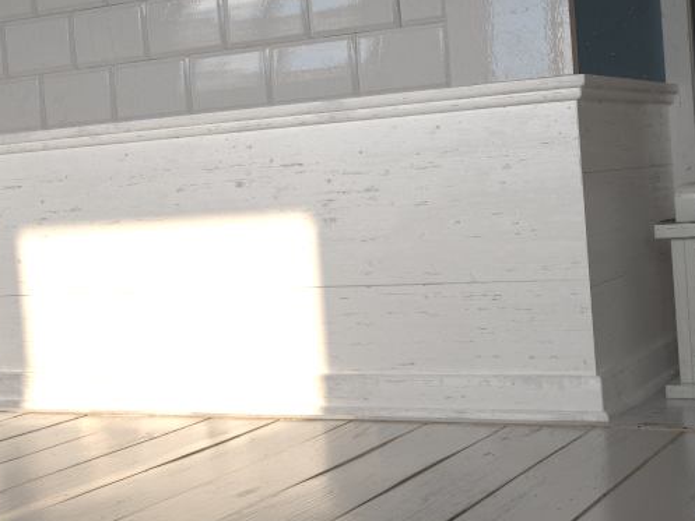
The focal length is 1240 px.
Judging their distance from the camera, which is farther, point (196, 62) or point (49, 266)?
point (49, 266)

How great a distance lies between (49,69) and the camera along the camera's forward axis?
265cm

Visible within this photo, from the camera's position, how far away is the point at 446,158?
7.29ft

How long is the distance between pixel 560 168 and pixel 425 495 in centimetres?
66

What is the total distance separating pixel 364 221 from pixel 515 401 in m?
0.44

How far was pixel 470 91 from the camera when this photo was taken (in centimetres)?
216

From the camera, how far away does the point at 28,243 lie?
2758 millimetres

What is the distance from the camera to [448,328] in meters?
2.25

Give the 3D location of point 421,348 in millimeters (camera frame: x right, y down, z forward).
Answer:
(137, 162, 2285)

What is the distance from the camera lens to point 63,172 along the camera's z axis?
2688 mm

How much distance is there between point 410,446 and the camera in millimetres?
2067

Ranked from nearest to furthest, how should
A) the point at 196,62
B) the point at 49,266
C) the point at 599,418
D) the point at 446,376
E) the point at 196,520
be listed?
the point at 196,520, the point at 599,418, the point at 446,376, the point at 196,62, the point at 49,266

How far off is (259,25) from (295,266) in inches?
18.3

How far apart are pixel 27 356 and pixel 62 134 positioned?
50 cm

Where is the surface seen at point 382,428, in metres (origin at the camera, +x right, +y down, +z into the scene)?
(0.06, 0.30, 2.22)

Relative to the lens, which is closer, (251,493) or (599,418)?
(251,493)

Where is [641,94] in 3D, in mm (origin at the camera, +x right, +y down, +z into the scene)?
(569, -323, 2352)

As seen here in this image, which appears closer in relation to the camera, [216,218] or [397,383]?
[397,383]

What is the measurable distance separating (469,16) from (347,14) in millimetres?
247

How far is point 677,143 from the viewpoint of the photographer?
2557mm

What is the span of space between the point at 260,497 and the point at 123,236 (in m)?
0.96

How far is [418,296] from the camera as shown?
2278 millimetres

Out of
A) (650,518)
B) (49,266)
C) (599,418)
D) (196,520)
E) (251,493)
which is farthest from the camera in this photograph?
(49,266)
